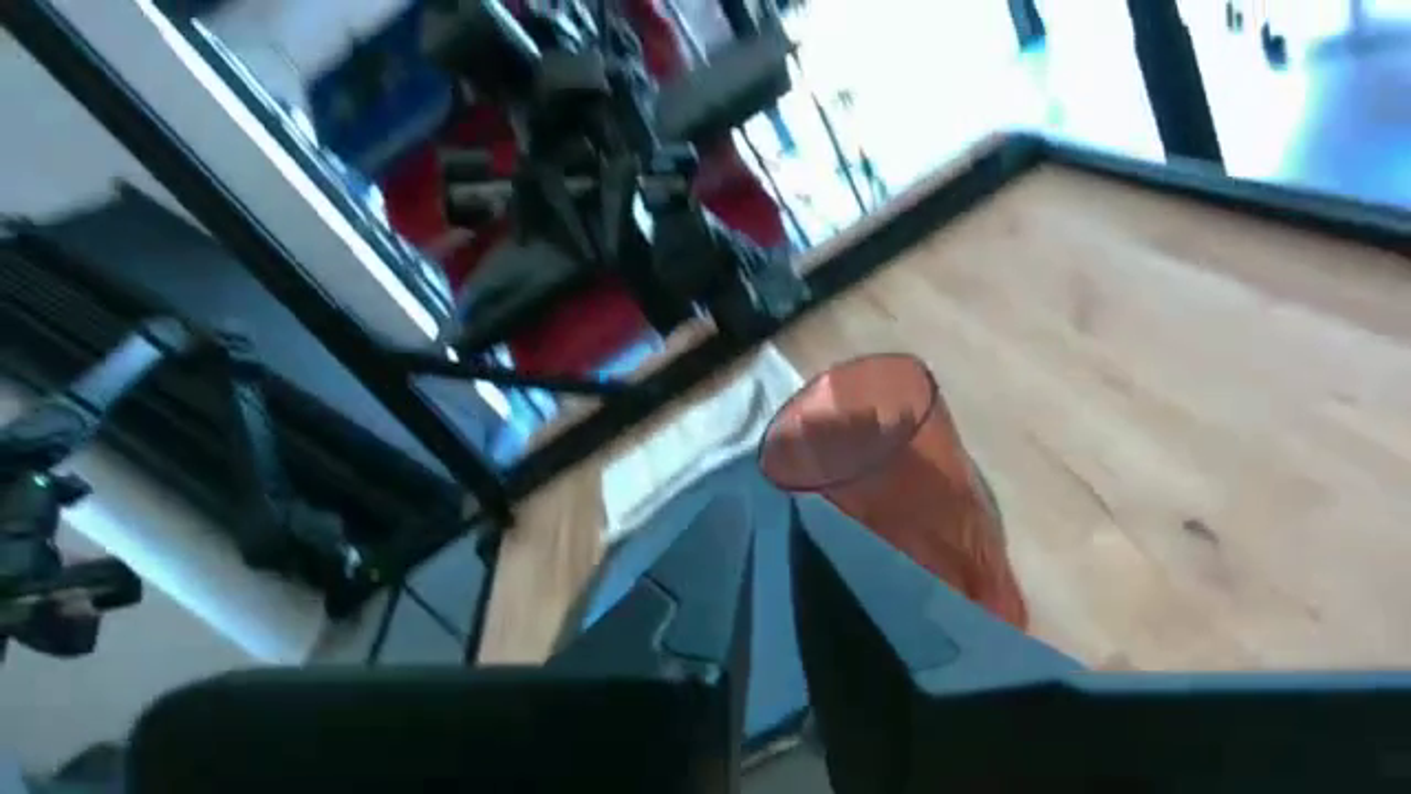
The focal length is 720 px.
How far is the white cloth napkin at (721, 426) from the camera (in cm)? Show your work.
Real span ≈ 23.2 cm
Opposite edges: (606, 514), (794, 371)
Span in the image = √((794 − 606)² + (514 − 371)²) = 236 px
Distance = focal length × real span / span in the image = 720 × 23.2 / 236 = 70.8 cm
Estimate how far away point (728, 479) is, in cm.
63.2
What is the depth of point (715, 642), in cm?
6.1
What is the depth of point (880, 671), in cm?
6.3
